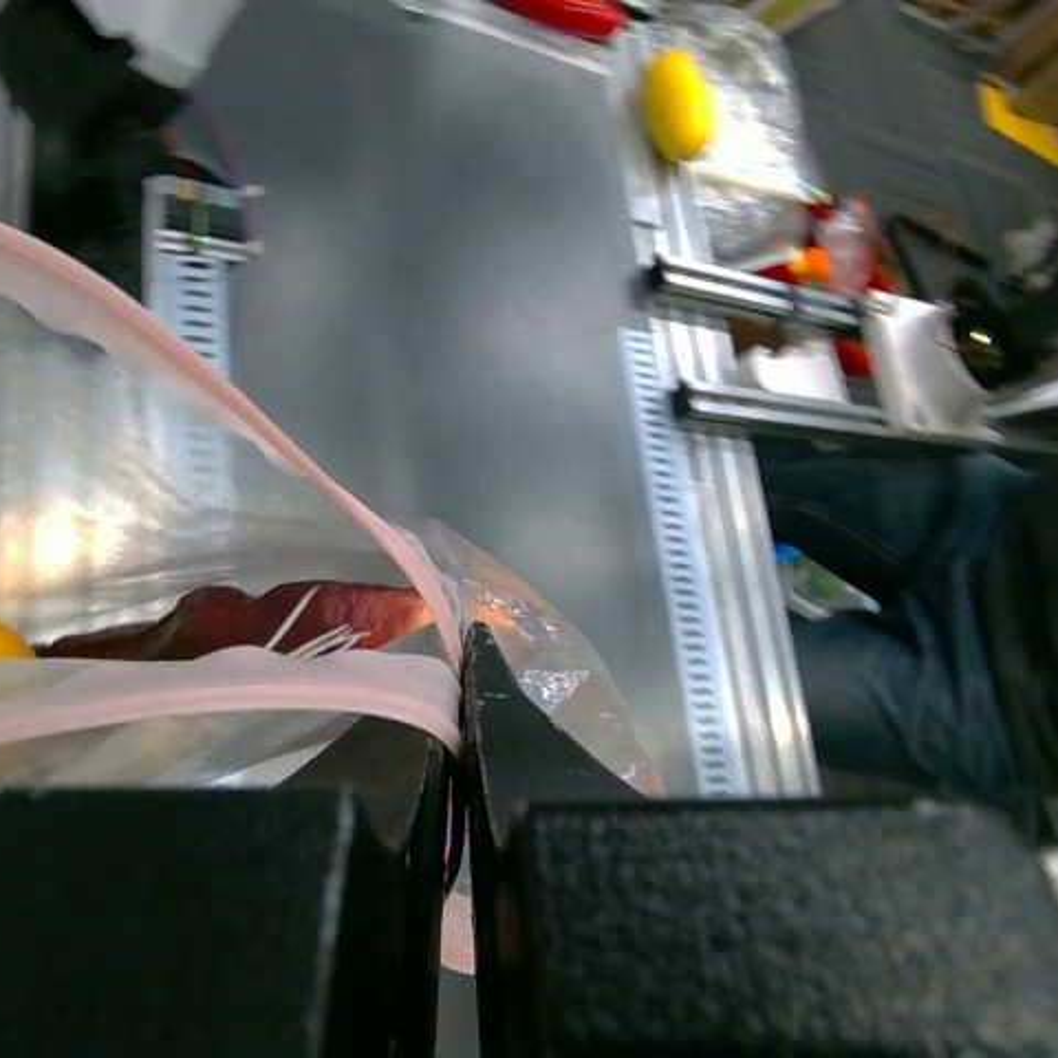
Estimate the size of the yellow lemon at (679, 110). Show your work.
Physical size ≈ 10.5 cm
Endpoints: (679, 51), (679, 159)
Size in pixels = 159 - 51 = 108 px
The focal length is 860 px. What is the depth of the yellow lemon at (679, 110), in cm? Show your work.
Depth = focal length * physical size / size in pixels = 860 * 10.5 / 108 = 83.6 cm
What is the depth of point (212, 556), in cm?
52.0
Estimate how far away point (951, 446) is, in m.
0.886
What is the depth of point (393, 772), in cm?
8.4
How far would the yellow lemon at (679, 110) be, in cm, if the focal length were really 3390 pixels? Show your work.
Depth = focal length * physical size / size in pixels = 3390 * 10.5 / 108 = 329.6 cm
